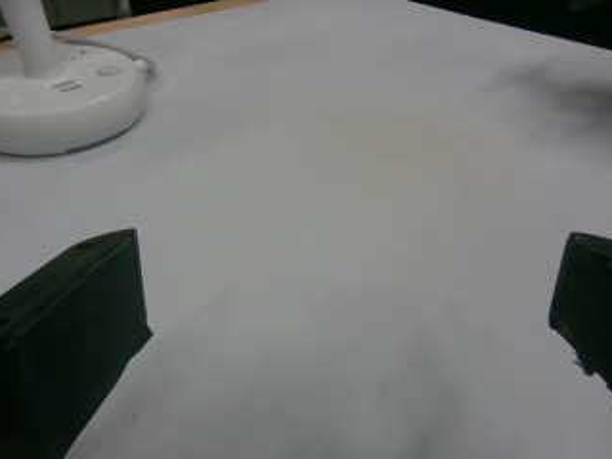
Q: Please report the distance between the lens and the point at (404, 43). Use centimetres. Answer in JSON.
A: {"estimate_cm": 46.9}
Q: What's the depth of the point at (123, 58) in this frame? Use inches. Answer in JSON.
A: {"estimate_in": 11.9}
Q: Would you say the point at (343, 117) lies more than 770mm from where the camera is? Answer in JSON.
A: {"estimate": false}
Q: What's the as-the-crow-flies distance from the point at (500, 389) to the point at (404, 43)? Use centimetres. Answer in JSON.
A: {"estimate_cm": 41.4}
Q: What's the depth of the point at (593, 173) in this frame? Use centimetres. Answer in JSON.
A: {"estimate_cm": 28.5}
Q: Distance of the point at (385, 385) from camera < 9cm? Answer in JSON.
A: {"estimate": false}
